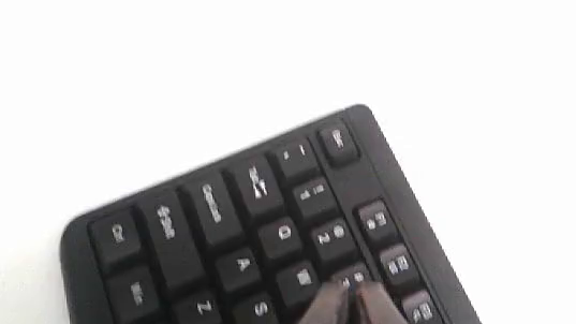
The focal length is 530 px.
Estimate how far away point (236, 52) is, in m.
0.258
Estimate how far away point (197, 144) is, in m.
0.241
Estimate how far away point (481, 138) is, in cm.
24.5
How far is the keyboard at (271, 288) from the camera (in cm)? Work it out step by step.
True span ≈ 14.5 cm
Edges: (71, 323), (445, 258)
Apparent span = √((445 - 71)² + (323 - 258)²) = 380 px
Depth = focal length × true span / apparent span = 530 × 14.5 / 380 = 20.2 cm
